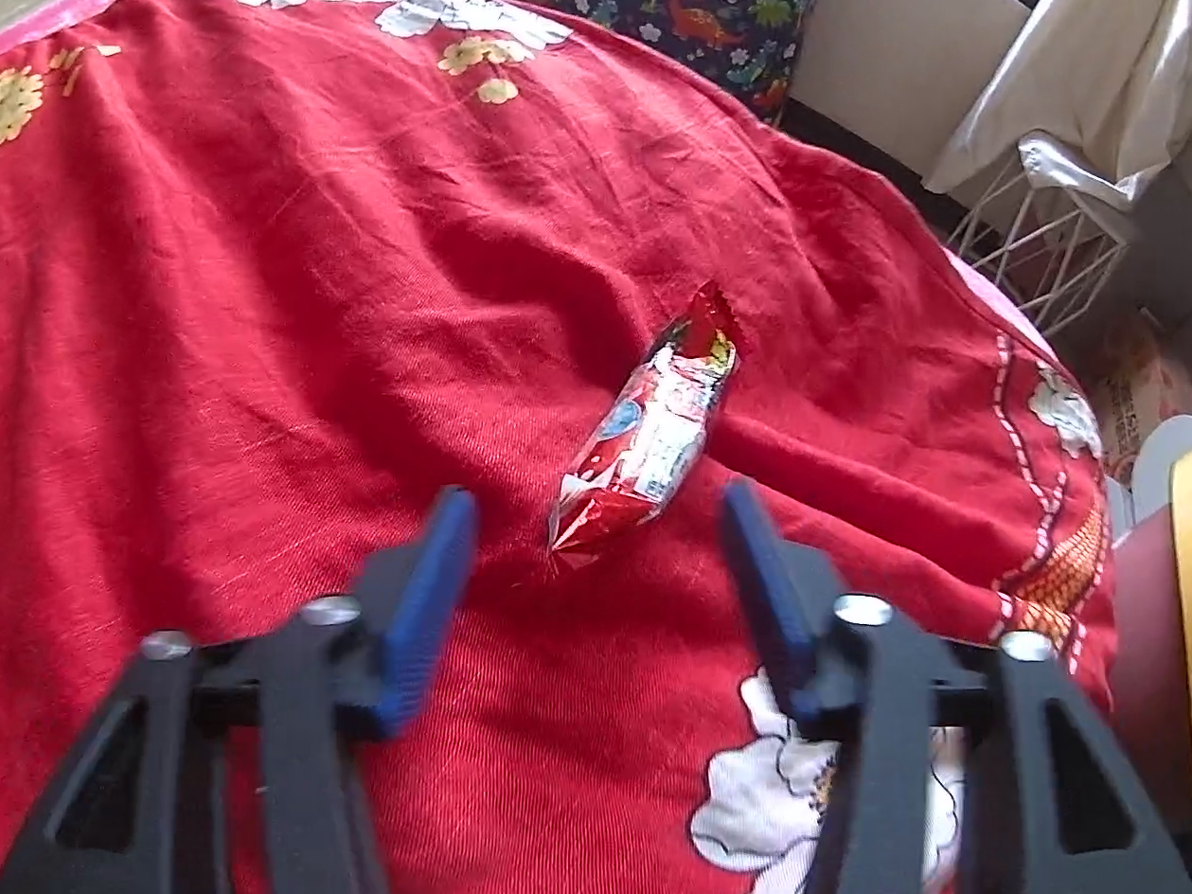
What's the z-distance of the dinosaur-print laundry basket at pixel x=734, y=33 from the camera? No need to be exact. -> It's 0.87 m away.
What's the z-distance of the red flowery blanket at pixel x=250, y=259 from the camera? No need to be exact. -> It's 0.16 m away.
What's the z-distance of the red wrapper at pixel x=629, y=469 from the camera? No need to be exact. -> It's 0.12 m away.
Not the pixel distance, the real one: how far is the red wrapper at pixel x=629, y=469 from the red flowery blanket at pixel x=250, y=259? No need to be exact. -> Approximately 0.13 m.
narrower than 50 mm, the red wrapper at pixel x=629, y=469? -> Yep.
